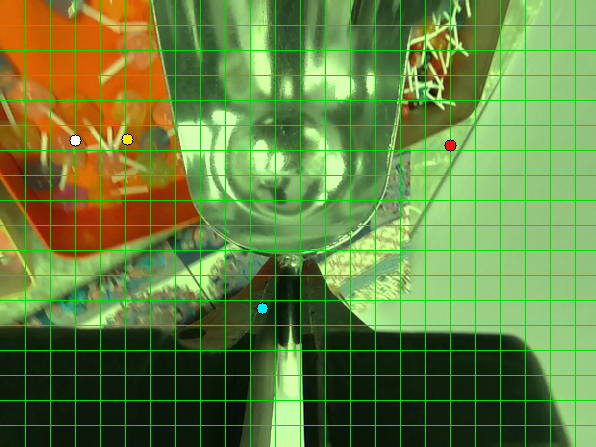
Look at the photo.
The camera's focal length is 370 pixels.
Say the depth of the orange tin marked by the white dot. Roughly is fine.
24 centimetres
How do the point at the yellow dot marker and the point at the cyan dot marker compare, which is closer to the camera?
the point at the cyan dot marker
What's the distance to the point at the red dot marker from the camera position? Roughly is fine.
49 centimetres
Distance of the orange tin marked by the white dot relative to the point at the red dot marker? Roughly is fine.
43 centimetres
